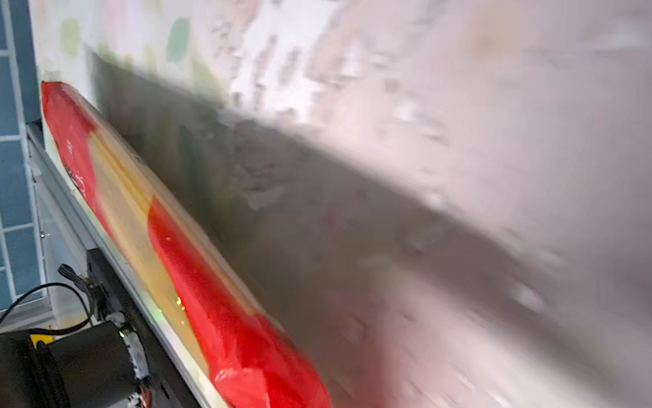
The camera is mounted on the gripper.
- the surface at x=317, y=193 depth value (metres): 0.148
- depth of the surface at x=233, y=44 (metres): 0.166
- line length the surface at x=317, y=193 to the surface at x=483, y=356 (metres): 0.075
